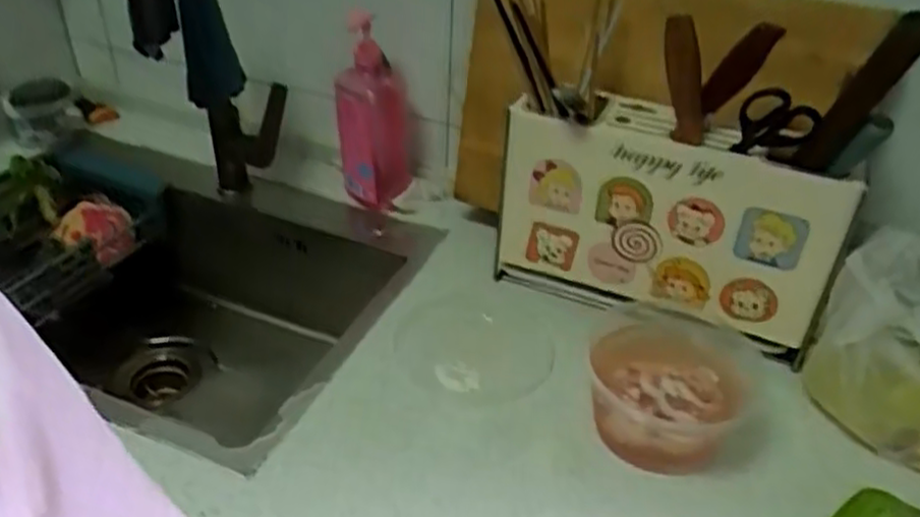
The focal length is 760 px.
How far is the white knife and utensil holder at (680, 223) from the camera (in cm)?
83.5
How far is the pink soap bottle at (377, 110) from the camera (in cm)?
99.3
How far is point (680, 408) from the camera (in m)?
0.713
